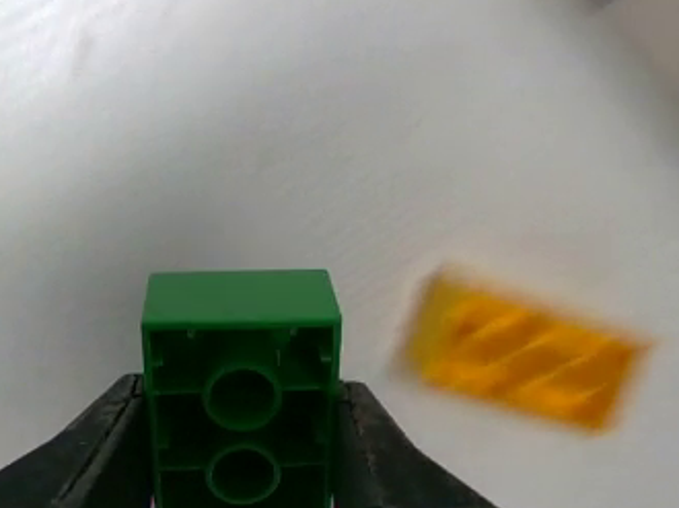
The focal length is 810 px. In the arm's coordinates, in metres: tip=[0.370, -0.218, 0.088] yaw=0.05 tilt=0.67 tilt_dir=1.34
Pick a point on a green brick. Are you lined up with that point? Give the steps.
Green brick: at (241, 346)
Where the gripper would land if lowered vertically: (245, 398)
Gap right in the image ≈ -0.002 m
Gap up in the image ≈ 0.014 m
Image right, in the arm's axes = (cos(yaw), sin(yaw)) = (cos(0.05), sin(0.05)) = (0.999, 0.050)
Image up, in the arm's axes = (-sin(yaw), cos(yaw)) = (-0.050, 0.999)
Move = gap right × image right + gap up × image up = -0.002 × (0.999, 0.050) + 0.014 × (-0.050, 0.999) = (-0.003, 0.014) m
New position = tip + move = (0.370, -0.218) + (-0.003, 0.014) = (0.367, -0.204) m
Length of the move = √((-0.003)² + 0.014²) = 0.014 m
Lined up (within 0.02 m)? 0.014 < 0.02, so yes
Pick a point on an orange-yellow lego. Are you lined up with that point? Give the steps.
Orange-yellow lego: at (484, 342)
Where the gripper would land if lowered vertically: (245, 398)
Gap right in the image ≈ 0.074 m
Gap up in the image ≈ -0.009 m (measured in the arm's xy plane; from this camera angle, the point appears above the landing spot)
Image right, in the arm's axes = (cos(yaw), sin(yaw)) = (cos(0.05), sin(0.05)) = (0.999, 0.050)
Image up, in the arm's axes = (-sin(yaw), cos(yaw)) = (-0.050, 0.999)
Move = gap right × image right + gap up × image up = 0.074 × (0.999, 0.050) + (-0.009) × (-0.050, 0.999) = (0.074, -0.005) m
New position = tip + move = (0.370, -0.218) + (0.074, -0.005) = (0.444, -0.223) m
Length of the move = √(0.074² + (-0.005)²) = 0.074 m
Lined up (within 0.02 m)? 0.074 ≥ 0.02, so no
